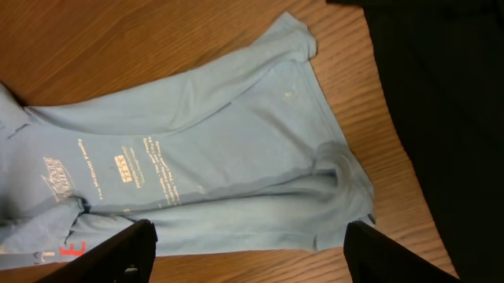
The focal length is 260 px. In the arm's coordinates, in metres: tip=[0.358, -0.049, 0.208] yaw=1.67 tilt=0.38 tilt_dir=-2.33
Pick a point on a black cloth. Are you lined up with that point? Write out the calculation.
Black cloth: pixel (438, 38)
Where the gripper would land: (297, 145)
Error right in the image ~ 0.132 m
Error up in the image ~ 0.113 m
Image right, in the arm's axes = (cos(yaw), sin(yaw)) = (cos(1.67), sin(1.67)) = (-0.099, 0.995)
Image up, in the arm's axes = (-sin(yaw), cos(yaw)) = (-0.995, -0.099)
Move = error right * image right + error up * image up = 0.132 * (-0.099, 0.995) + 0.113 * (-0.995, -0.099) = (-0.126, 0.120) m
New position = tip + move = (0.358, -0.049) + (-0.126, 0.120) = (0.232, 0.071) m
Length of the move = sqrt((-0.126)**2 + 0.120**2) = 0.174 m
Lined up (within 0.02 m)? 0.174 >= 0.02, so no
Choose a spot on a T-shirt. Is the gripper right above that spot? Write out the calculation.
T-shirt: pixel (205, 152)
Where the gripper would land: (297, 145)
Error right in the image ~ -0.120 m
Error up in the image ~ -0.015 m
Image right, in the arm's axes = (cos(yaw), sin(yaw)) = (cos(1.67), sin(1.67)) = (-0.099, 0.995)
Image up, in the arm's axes = (-sin(yaw), cos(yaw)) = (-0.995, -0.099)
Move = error right * image right + error up * image up = -0.120 * (-0.099, 0.995) + (-0.015) * (-0.995, -0.099) = (0.027, -0.118) m
New position = tip + move = (0.358, -0.049) + (0.027, -0.118) = (0.385, -0.167) m
Length of the move = sqrt(0.027**2 + (-0.118)**2) = 0.121 m
Lined up (within 0.02 m)? 0.121 >= 0.02, so no
